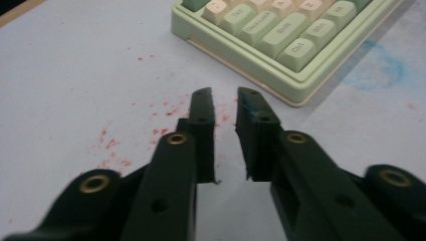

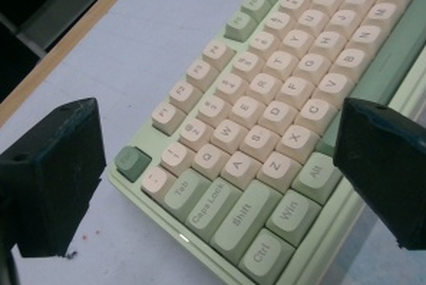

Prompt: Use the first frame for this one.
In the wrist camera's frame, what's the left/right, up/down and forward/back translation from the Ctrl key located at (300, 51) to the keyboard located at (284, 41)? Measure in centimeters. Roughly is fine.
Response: 1 cm left, then 1 cm up, then 1 cm forward

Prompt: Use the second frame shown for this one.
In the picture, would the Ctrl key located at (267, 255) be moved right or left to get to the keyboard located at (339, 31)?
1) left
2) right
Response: 2)

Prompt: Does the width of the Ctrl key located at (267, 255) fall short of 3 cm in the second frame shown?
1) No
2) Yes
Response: 2)

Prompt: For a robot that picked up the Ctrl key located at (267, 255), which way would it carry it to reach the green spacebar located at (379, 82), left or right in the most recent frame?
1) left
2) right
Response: 2)

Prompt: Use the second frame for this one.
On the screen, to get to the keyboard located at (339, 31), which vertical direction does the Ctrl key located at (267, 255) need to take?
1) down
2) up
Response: 2)

